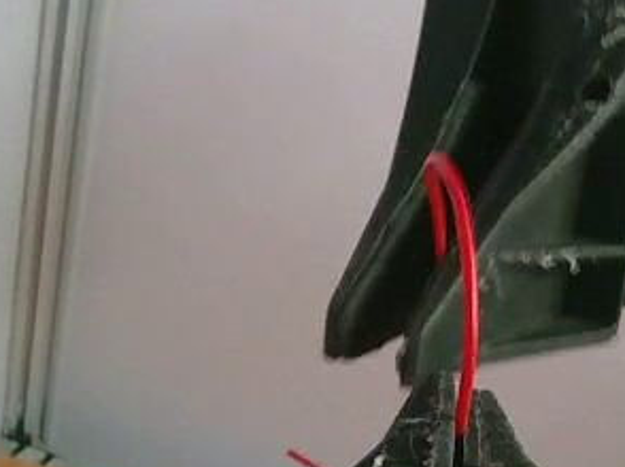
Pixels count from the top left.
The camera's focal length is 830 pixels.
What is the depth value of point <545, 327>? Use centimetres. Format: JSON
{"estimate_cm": 19.4}
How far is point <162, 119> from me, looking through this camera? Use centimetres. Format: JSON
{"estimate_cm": 76.3}
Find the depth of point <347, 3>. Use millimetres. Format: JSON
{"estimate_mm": 689}
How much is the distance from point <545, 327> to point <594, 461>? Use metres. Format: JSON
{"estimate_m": 0.597}
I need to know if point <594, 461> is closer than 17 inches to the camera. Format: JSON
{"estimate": false}
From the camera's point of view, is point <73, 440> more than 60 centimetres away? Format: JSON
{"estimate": true}
